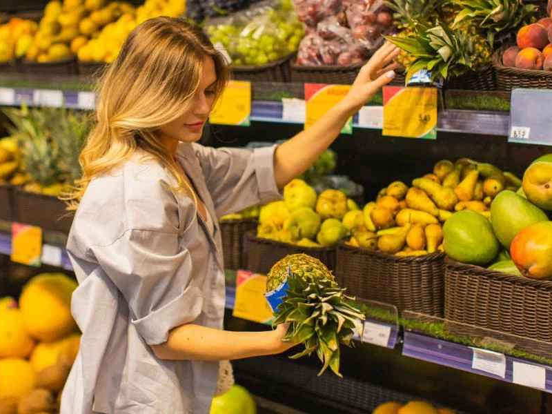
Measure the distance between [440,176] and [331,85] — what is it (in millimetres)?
373

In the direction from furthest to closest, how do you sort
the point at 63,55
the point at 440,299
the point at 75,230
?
the point at 63,55
the point at 440,299
the point at 75,230

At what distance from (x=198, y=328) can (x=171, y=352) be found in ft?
0.26

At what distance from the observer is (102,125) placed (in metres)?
1.39

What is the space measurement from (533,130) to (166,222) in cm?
75

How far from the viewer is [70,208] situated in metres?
1.57

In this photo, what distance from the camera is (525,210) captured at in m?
1.39

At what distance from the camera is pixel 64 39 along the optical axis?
253 cm

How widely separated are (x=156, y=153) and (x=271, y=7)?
0.93 metres

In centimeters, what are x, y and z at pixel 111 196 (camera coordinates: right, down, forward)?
(-32, -2, 127)

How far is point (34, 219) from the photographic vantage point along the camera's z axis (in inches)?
94.7

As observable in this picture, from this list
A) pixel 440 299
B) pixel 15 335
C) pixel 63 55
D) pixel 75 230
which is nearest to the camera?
pixel 75 230

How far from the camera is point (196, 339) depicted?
1260 mm

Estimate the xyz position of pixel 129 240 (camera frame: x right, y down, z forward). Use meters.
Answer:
(-0.27, 0.06, 1.22)

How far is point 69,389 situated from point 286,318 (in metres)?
0.64

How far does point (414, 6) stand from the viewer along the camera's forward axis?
157 centimetres

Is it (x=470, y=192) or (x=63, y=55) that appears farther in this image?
(x=63, y=55)

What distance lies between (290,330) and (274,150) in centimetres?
73

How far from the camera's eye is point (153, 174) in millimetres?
1293

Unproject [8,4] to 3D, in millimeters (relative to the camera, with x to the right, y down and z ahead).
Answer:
(-1304, -988, 3156)

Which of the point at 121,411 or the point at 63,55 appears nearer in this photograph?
the point at 121,411

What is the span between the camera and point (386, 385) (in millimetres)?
2182
